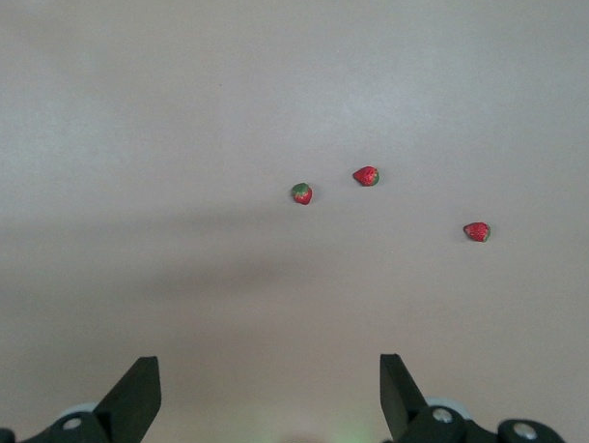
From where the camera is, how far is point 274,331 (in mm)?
678

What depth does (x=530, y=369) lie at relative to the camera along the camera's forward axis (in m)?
0.66

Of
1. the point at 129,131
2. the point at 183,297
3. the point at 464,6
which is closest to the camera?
the point at 464,6

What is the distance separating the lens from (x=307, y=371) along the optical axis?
69.0 cm

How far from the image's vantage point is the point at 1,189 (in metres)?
0.66

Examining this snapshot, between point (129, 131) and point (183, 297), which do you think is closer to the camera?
point (129, 131)

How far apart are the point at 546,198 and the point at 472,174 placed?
128mm

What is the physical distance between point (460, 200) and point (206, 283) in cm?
45.8

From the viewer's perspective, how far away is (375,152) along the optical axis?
607 mm

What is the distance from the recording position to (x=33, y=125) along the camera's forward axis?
0.63 m

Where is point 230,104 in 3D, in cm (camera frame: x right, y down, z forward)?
(-10.4, -18.8, 60.6)

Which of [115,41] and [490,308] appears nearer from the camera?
[115,41]

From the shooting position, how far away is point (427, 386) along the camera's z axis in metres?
0.68

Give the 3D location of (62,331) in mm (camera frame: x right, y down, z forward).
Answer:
(-436, 206, 695)

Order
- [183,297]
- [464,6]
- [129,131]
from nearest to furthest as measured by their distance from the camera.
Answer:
1. [464,6]
2. [129,131]
3. [183,297]

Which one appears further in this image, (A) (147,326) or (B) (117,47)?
(A) (147,326)

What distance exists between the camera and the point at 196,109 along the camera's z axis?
61.1cm

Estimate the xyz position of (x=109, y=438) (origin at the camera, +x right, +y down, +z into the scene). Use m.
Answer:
(-0.056, 0.066, 0.112)

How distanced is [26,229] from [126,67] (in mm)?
343

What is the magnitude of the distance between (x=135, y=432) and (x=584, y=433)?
86.9 centimetres

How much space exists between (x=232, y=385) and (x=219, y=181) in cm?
38.5

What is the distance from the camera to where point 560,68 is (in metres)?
0.57

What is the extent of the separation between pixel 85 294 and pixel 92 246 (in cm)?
9.4
